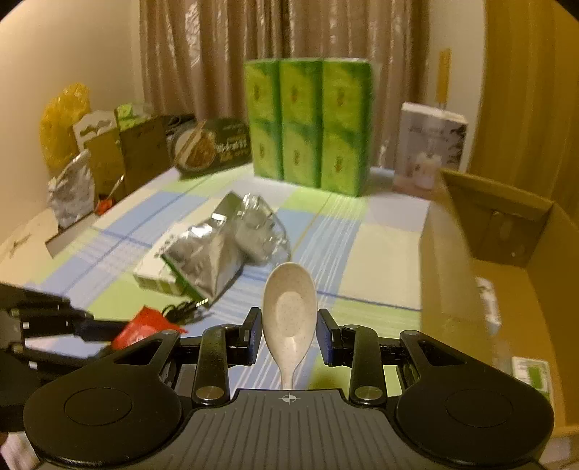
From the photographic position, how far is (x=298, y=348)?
133mm

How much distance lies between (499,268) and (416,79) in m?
1.21

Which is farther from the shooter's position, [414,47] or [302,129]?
[414,47]

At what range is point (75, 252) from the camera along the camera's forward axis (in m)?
0.37

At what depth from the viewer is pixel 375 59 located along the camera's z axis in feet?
3.48

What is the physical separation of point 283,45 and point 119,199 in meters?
1.13

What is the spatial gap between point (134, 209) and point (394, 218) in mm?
504

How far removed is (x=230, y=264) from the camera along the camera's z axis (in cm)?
33.2

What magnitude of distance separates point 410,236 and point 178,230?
36.0cm

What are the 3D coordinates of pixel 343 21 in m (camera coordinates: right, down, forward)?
(0.278, -1.169, 0.985)

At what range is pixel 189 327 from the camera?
0.896ft

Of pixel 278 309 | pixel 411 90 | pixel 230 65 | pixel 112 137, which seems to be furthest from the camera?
pixel 230 65

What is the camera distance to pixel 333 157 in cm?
48.1

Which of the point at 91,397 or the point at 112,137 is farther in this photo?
the point at 112,137

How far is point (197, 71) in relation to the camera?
1.32 m

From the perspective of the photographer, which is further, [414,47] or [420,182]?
[414,47]

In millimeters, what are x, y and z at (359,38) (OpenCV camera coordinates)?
(361, -1074, 1024)

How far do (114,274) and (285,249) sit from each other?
253 millimetres

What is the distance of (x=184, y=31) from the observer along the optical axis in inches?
46.39

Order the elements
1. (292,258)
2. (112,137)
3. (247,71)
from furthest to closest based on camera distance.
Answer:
(112,137)
(247,71)
(292,258)

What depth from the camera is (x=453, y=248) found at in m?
0.20

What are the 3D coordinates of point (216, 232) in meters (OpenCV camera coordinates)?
(-0.088, -0.023, 0.322)

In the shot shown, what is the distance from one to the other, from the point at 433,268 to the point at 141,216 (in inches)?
19.27
